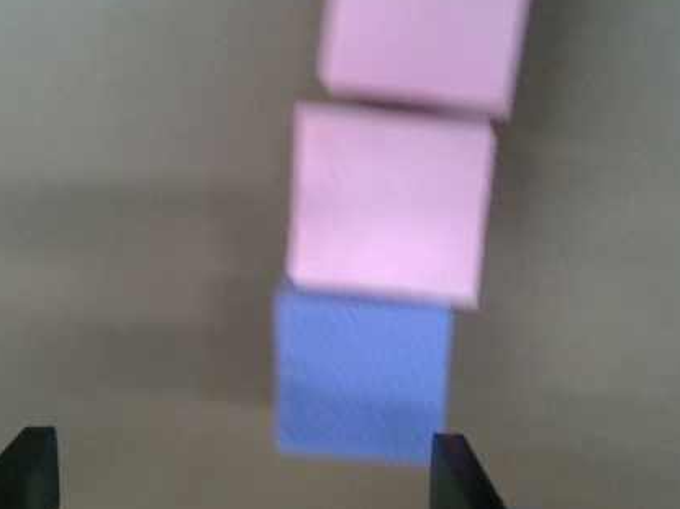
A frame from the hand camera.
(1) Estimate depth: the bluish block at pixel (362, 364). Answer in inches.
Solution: 8.5 inches.
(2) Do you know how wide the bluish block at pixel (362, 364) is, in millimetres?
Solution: 58 millimetres.
